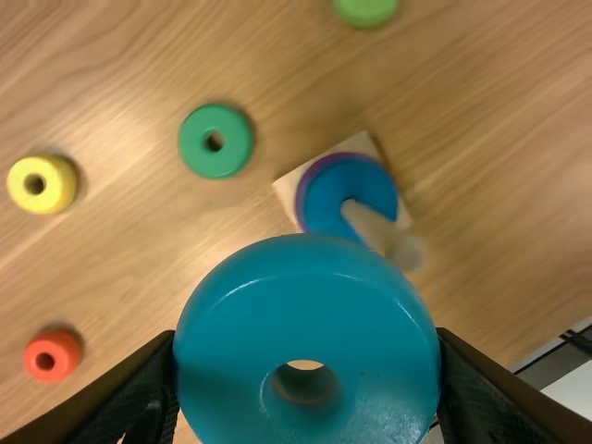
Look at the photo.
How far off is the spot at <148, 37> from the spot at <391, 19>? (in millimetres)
194 millimetres

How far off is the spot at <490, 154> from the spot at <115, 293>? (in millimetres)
343 millimetres

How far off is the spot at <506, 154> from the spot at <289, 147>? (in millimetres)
183 millimetres

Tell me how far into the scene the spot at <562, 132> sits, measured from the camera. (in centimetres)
29.9 centimetres

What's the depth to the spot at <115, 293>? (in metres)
0.315 metres

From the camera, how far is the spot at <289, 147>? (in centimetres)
29.9 centimetres

